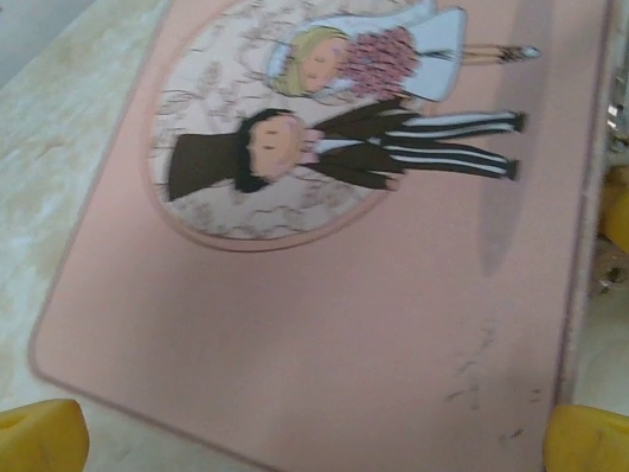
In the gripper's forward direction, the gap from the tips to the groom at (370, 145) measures 0.075 metres.
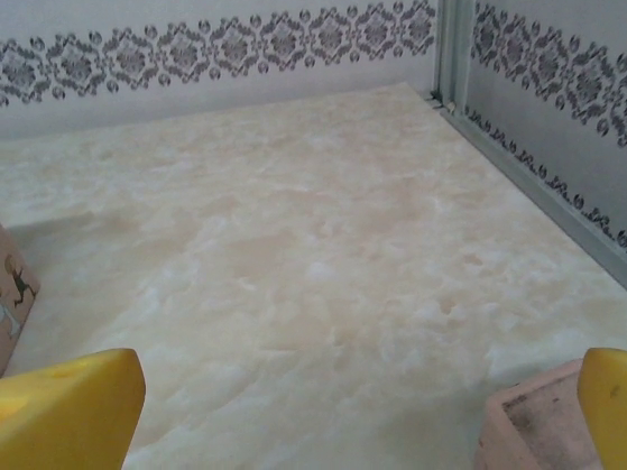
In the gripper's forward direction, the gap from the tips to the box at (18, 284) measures 0.162 metres.
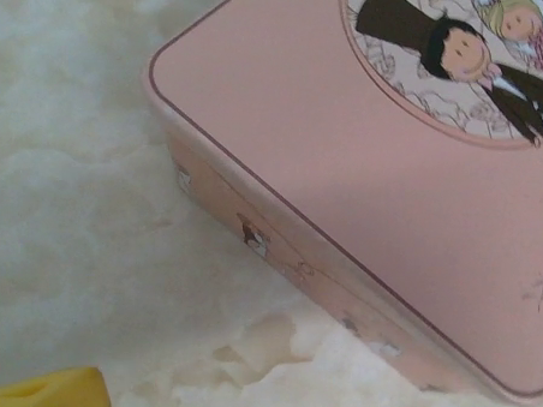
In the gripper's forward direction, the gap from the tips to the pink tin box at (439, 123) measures 0.106 metres.
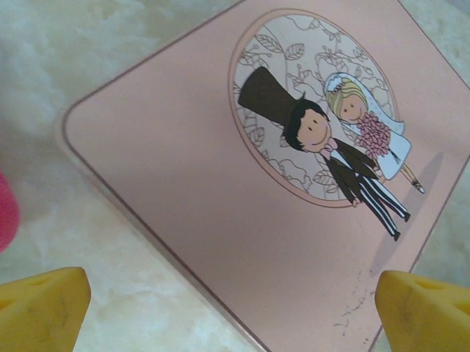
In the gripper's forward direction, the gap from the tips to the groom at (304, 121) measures 0.085 metres.
